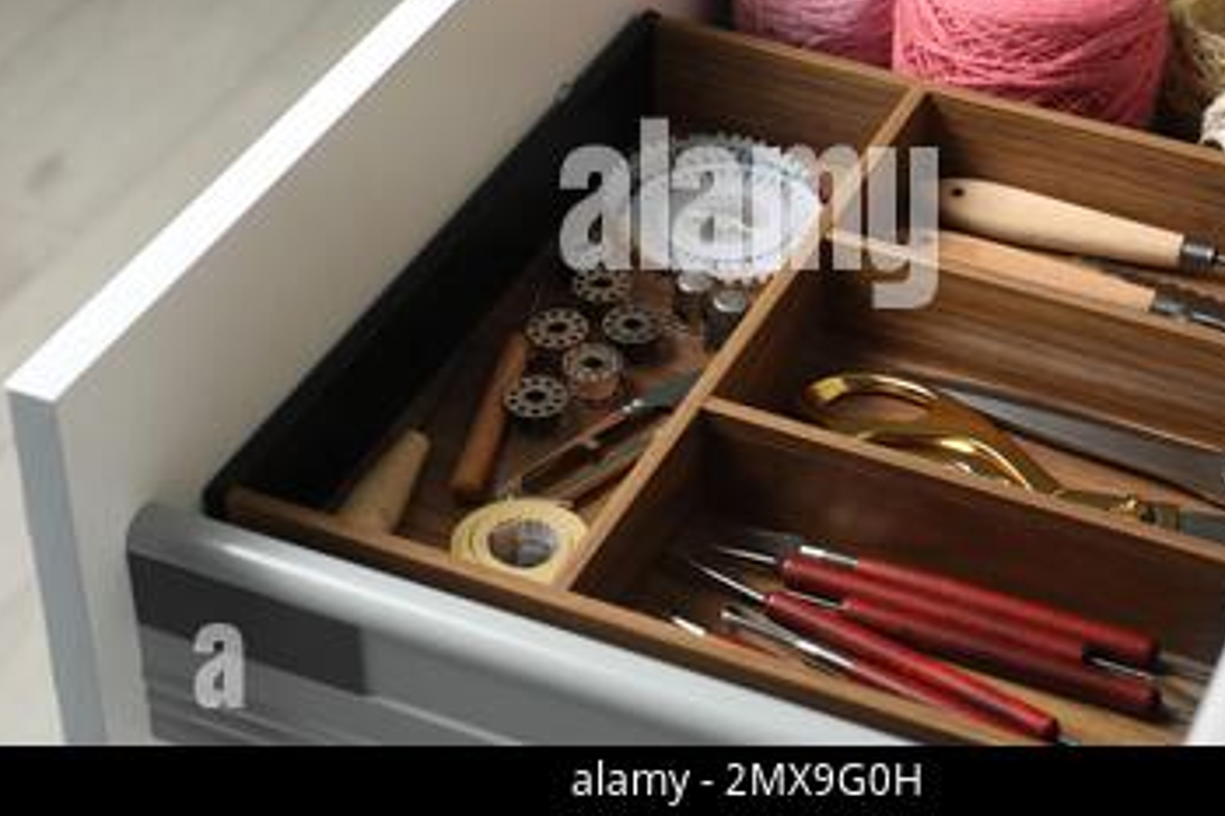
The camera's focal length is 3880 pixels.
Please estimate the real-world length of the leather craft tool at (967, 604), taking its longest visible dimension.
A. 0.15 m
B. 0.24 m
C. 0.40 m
A
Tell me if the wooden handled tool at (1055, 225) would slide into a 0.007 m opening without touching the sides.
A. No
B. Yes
A
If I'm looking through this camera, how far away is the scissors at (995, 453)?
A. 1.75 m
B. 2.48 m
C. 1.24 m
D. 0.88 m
C
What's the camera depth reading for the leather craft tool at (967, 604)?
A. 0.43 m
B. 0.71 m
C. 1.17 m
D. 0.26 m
C
